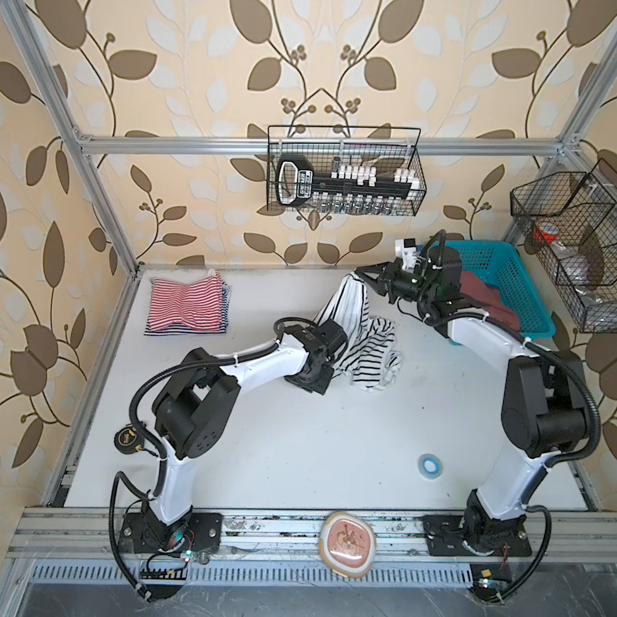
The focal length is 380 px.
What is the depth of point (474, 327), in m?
0.632
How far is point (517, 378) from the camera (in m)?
0.505
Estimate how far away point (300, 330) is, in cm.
70.0
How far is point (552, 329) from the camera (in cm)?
95.0
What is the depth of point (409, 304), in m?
0.804
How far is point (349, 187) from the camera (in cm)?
84.5
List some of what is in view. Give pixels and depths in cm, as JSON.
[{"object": "blue tape roll", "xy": [429, 465], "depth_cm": 84.5}, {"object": "black tool in basket", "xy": [296, 181], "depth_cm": 85.0}, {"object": "navy striped folded tank top", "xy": [227, 289], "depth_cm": 116.0}, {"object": "red striped folded tank top", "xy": [199, 306], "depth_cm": 109.8}]
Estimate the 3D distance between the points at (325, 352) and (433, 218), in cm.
65.9
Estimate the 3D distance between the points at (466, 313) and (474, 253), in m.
0.585
